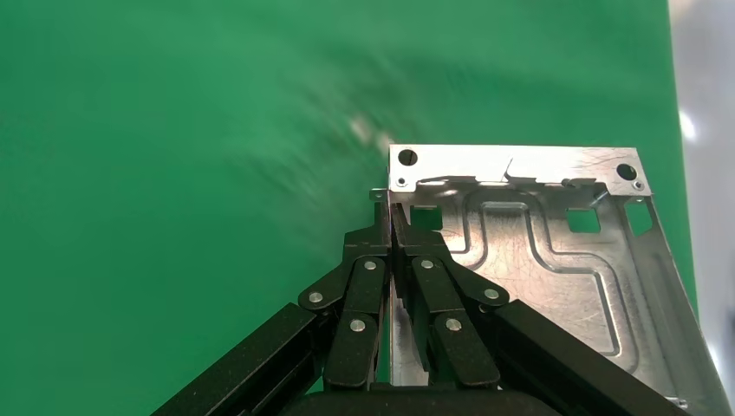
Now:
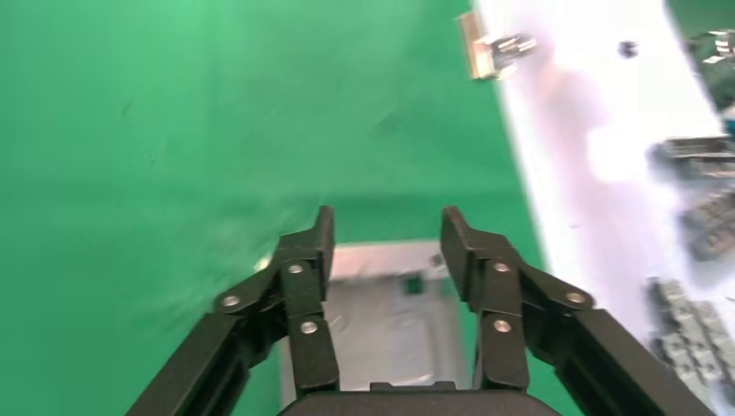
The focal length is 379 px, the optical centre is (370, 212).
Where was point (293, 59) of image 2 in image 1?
out of view
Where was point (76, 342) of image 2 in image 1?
[81, 183]
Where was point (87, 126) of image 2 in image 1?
out of view
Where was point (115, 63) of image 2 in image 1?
out of view
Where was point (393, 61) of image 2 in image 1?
out of view
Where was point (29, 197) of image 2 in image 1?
out of view
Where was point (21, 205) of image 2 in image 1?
out of view
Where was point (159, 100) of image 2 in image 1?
out of view
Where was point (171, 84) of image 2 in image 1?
out of view
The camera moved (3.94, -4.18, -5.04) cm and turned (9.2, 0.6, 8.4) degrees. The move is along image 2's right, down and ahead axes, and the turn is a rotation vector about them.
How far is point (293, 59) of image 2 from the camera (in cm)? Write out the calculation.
In image 1: out of view, so can't triangulate
Estimated depth: about 30.4 cm
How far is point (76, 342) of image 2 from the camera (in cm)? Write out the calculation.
In image 1: (81, 183)
Lens distortion: small
With the camera's turn undone = (81, 183) rotated by (-9.2, -0.6, -8.4) degrees = (75, 287)
Disparity in y = 287 - 342 = -55 px
Pixels from centre = 287 - 212 = 75 px
Depth = (focal length * move down - pixels from centre * move ahead) / disparity = (379 * (-4.18) - 75 * (-5.04)) / (-55) = (-1584.22 - (-378)) / (-55) = -1206.22 / (-55) = 21.9 cm
